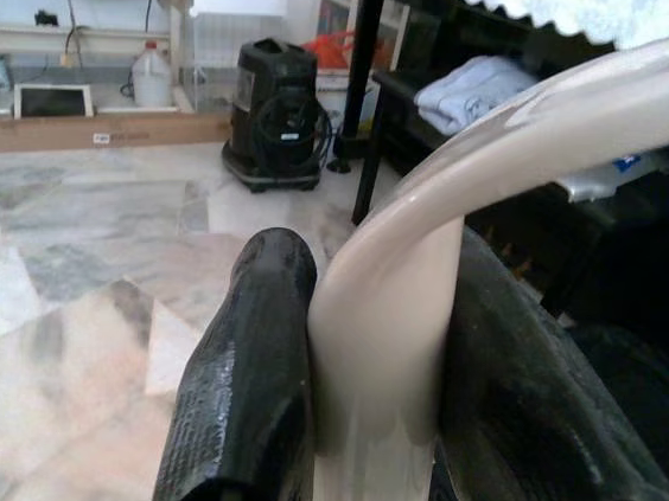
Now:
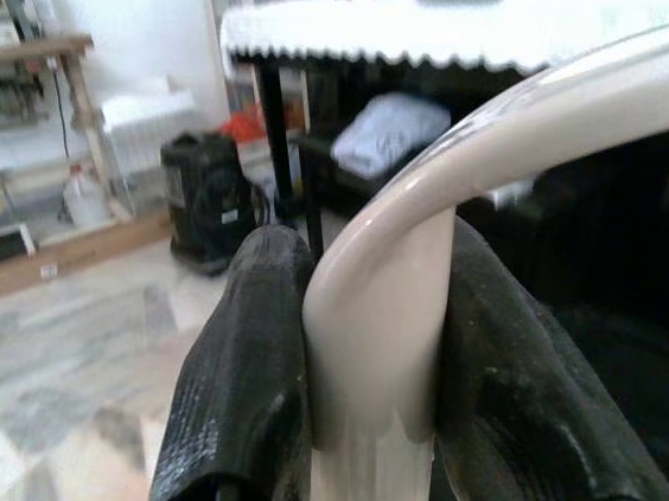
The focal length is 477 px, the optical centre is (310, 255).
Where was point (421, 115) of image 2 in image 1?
[518, 86]
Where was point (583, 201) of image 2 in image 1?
[660, 224]
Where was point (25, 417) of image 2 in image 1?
[50, 267]
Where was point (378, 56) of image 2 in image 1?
[500, 6]
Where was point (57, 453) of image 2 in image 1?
[72, 307]
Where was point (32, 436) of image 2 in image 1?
[53, 285]
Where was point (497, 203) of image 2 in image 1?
[573, 196]
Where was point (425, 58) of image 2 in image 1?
[547, 25]
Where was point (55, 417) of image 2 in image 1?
[76, 275]
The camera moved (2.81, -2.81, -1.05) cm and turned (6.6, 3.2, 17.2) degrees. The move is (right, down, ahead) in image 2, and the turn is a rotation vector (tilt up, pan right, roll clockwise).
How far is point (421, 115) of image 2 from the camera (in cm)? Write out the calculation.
In image 1: (518, 86)
Lens distortion: small
With the camera's turn undone = (518, 86) rotated by (-6.6, -3.2, -17.2) degrees = (433, 101)
Parallax in y = 101 - 115 = -14 px
Pixels from centre = 101 - 255 = -154 px
Depth = (focal length * move down - pixels from centre * move ahead) / parallax = (477 * (-2.81) - (-154) * (-1.05)) / (-14) = (-1340.37 - 161.7) / (-14) = -1502.07 / (-14) = 107.3 cm
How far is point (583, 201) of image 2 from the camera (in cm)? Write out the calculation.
In image 1: (660, 224)
Lens distortion: small
With the camera's turn undone = (660, 224) rotated by (-6.6, -3.2, -17.2) degrees = (602, 185)
Parallax in x = 602 - 583 = 19 px
Pixels from centre = 602 - 310 = 292 px
Depth = (focal length * move right - pixels from centre * move ahead) / parallax = (477 * 2.81 - 292 * (-1.05)) / 19 = (1340.37 - (-306.6)) / 19 = 1646.97 / 19 = 86.7 cm
